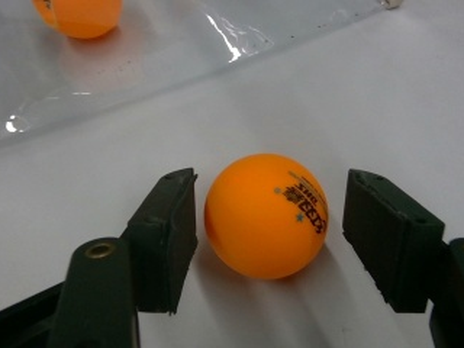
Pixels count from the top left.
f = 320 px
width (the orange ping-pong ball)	3.5 centimeters
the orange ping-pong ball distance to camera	8.3 centimeters
